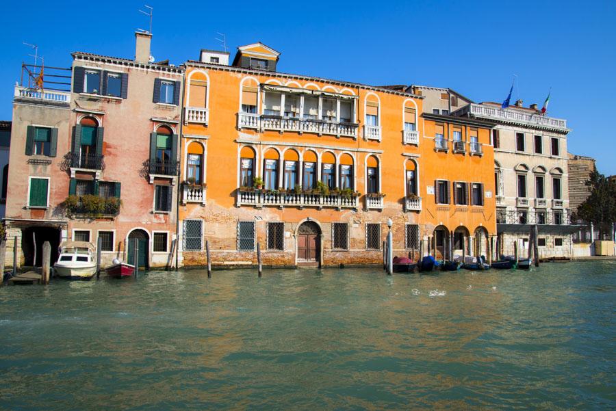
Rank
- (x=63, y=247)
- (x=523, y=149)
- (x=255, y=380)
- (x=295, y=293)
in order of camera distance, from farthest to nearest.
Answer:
(x=523, y=149) → (x=63, y=247) → (x=295, y=293) → (x=255, y=380)

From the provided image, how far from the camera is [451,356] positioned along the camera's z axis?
7.80 metres

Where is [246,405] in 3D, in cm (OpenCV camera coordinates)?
(-78, 252, 584)

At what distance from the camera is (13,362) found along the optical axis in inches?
289

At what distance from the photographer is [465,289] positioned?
51.3ft

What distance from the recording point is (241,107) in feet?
70.5

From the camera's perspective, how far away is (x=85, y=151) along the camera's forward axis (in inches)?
753

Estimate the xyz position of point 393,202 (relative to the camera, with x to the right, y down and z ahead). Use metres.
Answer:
(4.40, -0.14, 23.66)

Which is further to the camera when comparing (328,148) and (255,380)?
(328,148)

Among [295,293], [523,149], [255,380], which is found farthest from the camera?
[523,149]

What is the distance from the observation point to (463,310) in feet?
38.5

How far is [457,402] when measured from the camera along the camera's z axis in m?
5.96

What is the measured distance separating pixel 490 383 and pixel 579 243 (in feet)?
99.2

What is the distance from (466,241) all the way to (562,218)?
10.2m

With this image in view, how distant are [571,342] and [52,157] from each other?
61.6 ft

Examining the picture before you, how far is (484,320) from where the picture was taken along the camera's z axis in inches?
420

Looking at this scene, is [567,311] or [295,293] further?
[295,293]

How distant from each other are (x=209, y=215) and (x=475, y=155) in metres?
15.3

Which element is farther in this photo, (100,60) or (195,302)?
(100,60)

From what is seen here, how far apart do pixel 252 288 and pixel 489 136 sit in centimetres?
1822

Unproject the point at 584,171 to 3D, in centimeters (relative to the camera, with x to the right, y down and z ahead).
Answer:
(2114, -261, 3528)

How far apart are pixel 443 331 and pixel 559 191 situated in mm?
26435

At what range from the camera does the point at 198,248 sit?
20.2 m
